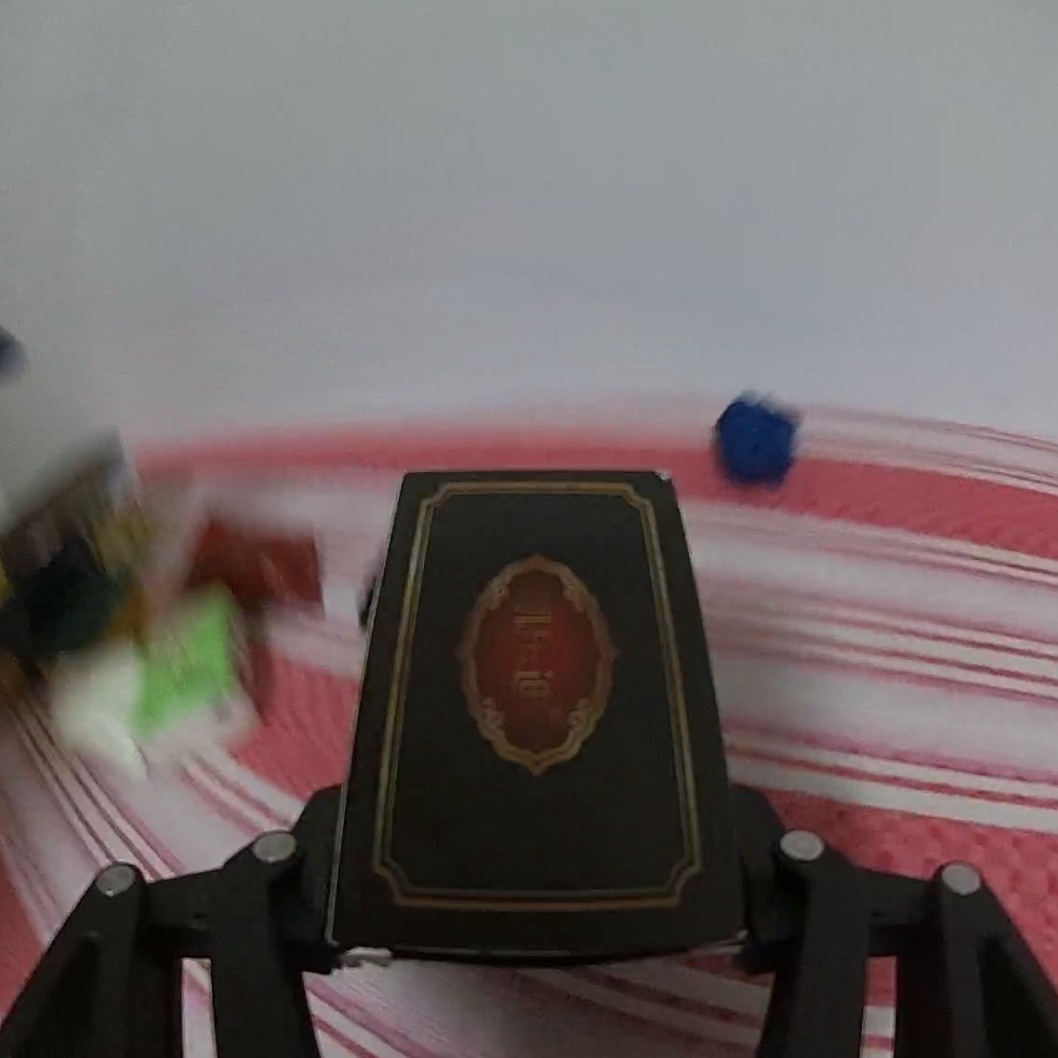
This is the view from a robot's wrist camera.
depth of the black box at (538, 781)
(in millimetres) Depth: 86 millimetres.
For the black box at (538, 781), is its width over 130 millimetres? no
